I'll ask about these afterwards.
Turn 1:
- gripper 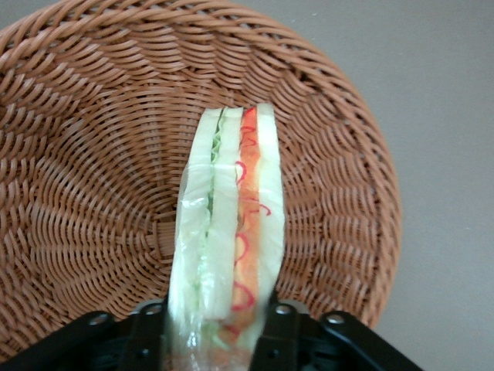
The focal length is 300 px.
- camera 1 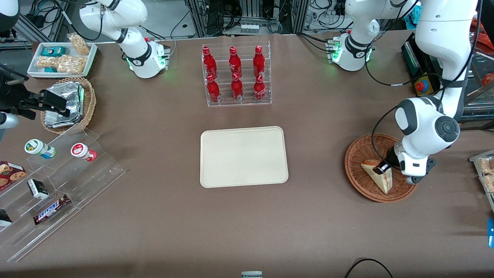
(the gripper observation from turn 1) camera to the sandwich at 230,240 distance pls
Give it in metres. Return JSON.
{"result_m": 0.133}
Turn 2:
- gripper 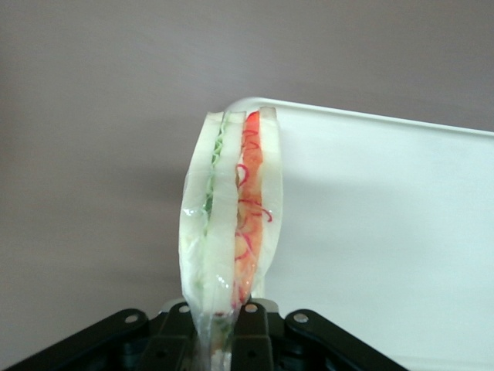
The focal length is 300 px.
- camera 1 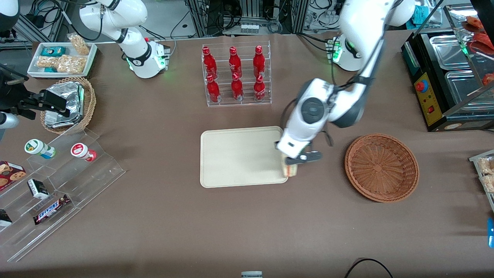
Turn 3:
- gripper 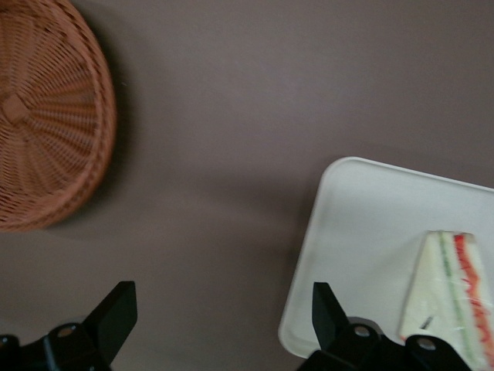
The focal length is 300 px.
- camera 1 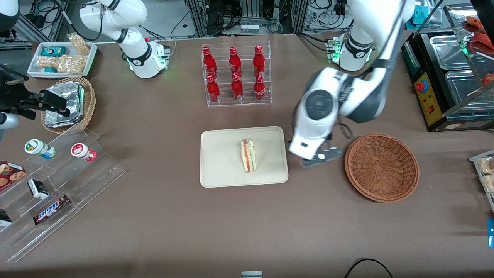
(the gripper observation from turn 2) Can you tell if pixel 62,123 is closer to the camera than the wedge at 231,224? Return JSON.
{"result": false}
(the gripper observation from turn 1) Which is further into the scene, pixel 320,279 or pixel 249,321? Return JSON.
{"result": "pixel 320,279"}
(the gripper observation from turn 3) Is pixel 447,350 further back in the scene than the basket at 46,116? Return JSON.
{"result": false}
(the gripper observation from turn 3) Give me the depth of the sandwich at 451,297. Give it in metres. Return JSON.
{"result_m": 0.322}
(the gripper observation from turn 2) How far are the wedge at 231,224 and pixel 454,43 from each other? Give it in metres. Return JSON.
{"result_m": 0.269}
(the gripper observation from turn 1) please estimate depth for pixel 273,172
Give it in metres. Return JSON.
{"result_m": 0.150}
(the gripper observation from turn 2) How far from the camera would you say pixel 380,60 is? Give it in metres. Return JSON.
{"result_m": 0.260}
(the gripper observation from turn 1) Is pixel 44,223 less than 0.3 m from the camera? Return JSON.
{"result": true}
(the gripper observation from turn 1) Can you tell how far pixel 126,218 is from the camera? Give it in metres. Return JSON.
{"result_m": 0.221}
